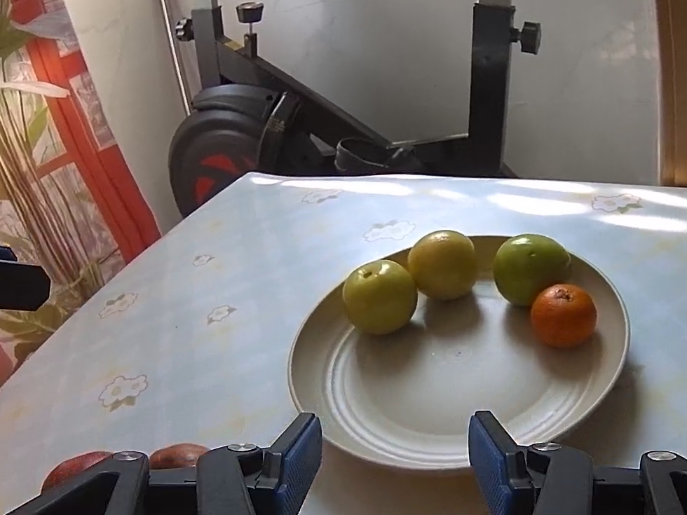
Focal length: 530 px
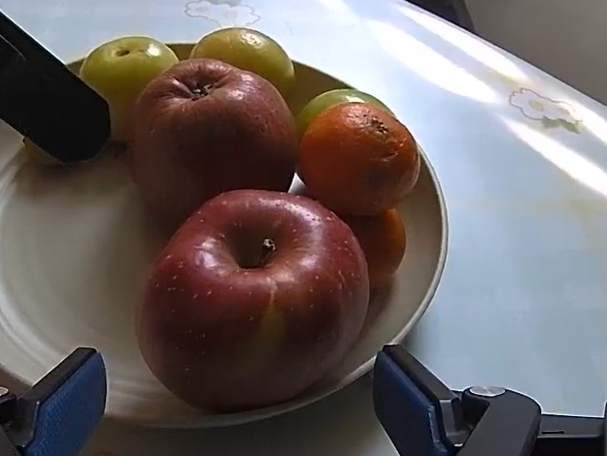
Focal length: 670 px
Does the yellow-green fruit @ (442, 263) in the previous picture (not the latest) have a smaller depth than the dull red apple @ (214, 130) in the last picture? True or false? False
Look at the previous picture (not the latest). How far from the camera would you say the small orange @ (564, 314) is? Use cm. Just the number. 28.3
